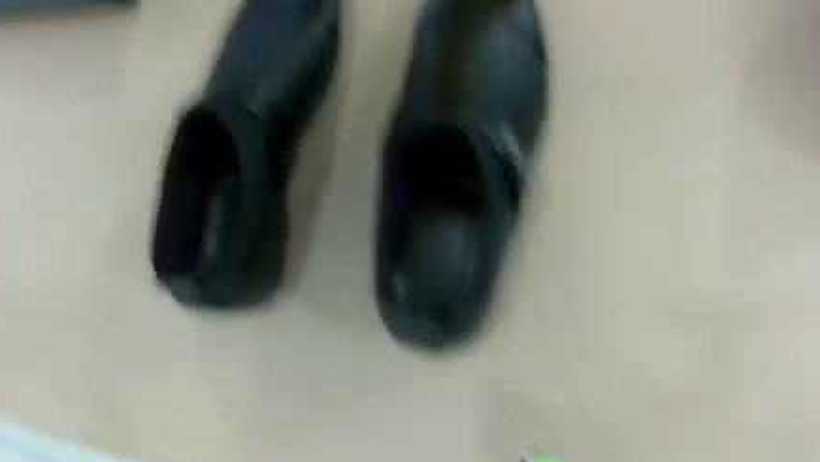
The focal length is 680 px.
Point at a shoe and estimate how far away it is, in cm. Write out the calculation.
Location: (462, 138)
Edges: (391, 128), (528, 165)
Span in the image = √((528 − 391)² + (165 − 128)²) = 142 px
Physical span ≈ 7.8 cm
Depth = focal length × physical span / span in the image = 680 × 7.8 / 142 = 37.4 cm
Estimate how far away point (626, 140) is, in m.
0.40
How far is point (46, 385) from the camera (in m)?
0.52
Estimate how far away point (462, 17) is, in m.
0.39
